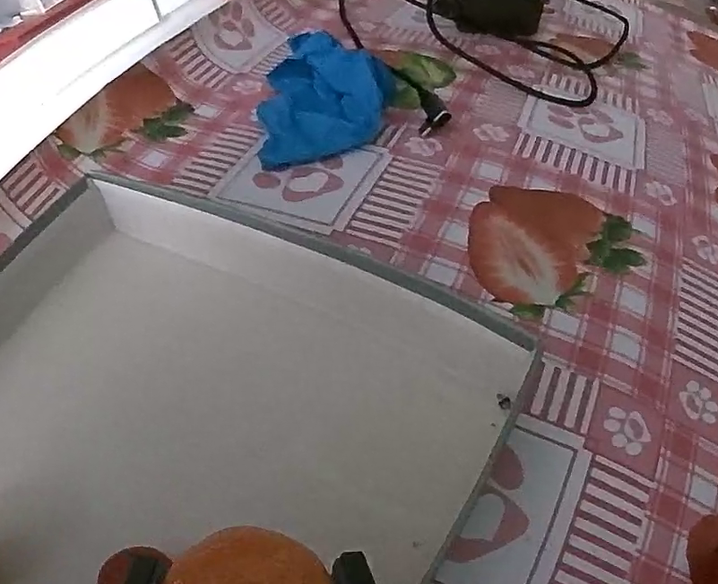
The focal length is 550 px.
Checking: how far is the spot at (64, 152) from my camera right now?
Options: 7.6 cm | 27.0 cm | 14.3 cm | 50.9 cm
27.0 cm

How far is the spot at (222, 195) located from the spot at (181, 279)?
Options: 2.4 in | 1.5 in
2.4 in

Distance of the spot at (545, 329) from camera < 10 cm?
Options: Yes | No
No

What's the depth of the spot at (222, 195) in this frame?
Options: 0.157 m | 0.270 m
0.270 m

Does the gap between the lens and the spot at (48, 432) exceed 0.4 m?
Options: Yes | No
No

